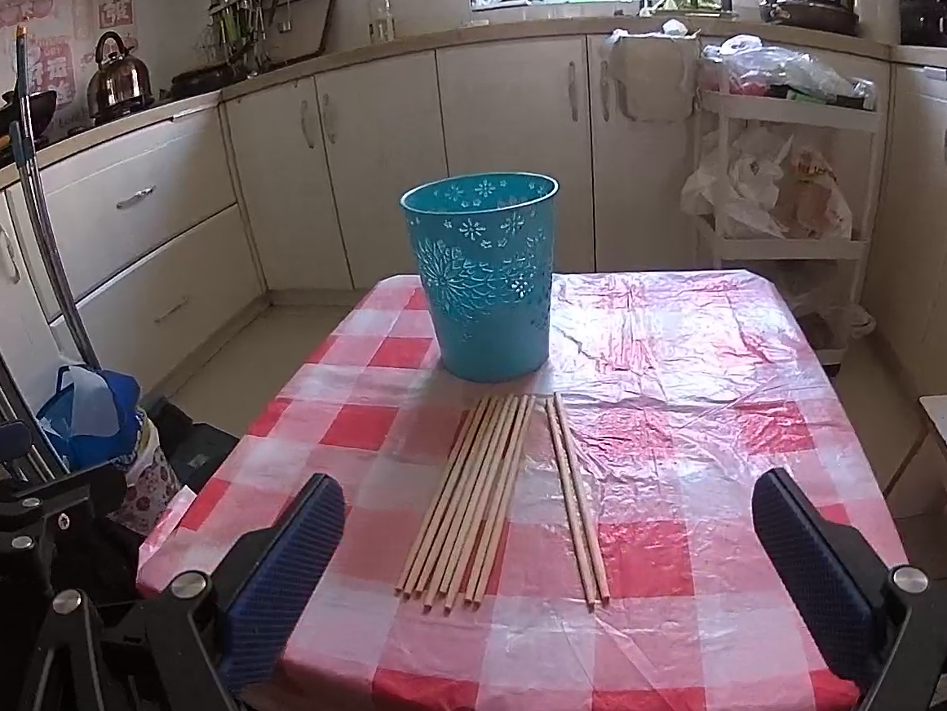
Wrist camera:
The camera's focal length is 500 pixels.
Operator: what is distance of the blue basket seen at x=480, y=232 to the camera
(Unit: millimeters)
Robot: The depth is 359 mm.
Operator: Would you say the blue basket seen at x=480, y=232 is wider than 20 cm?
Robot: nope
